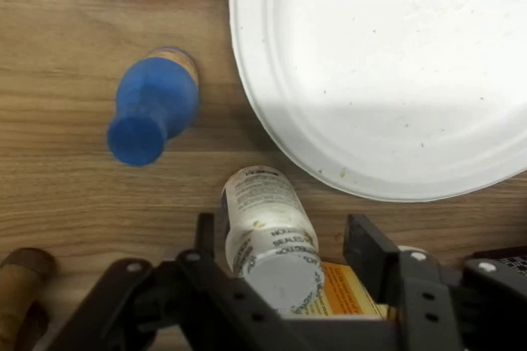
Up or down in the image: which way must the white bottle at (271, 211) move to reach the plate at (394, 101)?
up
which direction does the plate at (394, 101) need to be dragged to reach the white bottle at (271, 211), right or left?
left
Check this for me: is the white bottle at (271, 211) wider than 68 mm?
No.
